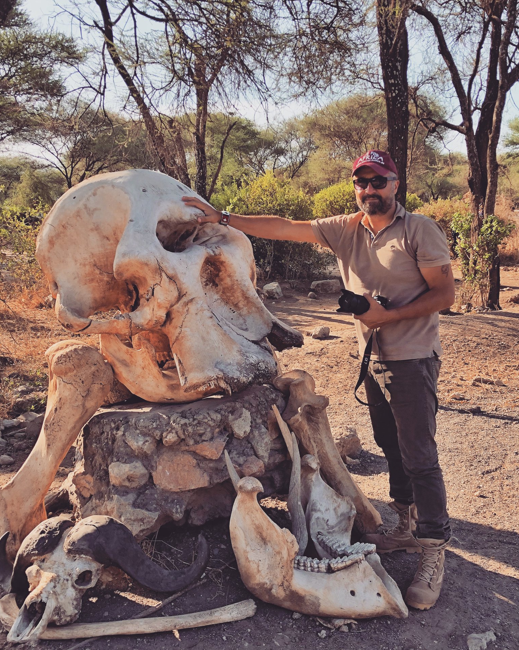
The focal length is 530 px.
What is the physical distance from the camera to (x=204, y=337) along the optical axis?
105 inches

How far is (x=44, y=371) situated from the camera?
237 inches

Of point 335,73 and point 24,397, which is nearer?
point 24,397

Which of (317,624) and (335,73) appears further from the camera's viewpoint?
(335,73)

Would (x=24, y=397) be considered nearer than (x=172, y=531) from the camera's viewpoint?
No

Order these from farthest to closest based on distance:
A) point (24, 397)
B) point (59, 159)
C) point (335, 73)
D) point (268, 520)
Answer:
point (59, 159) → point (335, 73) → point (24, 397) → point (268, 520)

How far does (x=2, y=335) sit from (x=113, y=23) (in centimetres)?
442

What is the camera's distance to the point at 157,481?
2561mm

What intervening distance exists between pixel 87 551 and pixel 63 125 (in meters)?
7.12

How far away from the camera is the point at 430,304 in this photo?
8.24 feet

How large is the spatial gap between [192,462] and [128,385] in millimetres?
638

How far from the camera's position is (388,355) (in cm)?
266

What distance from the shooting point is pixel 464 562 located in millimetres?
2822

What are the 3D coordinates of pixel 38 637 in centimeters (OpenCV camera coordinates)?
(-89, 126, 213)

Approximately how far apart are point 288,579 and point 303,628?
0.21 meters

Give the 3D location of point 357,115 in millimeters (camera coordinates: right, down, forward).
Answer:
(4102, -8721, 21941)

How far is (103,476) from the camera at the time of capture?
105 inches

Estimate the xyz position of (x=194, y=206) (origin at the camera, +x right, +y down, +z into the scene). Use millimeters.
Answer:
(-353, -649, 2878)

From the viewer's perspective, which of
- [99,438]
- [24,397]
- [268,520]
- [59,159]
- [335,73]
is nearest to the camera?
[268,520]

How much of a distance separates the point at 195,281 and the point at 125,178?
679 millimetres

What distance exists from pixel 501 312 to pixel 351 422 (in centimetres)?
503

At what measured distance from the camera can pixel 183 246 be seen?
9.63 feet

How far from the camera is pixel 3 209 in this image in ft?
26.7
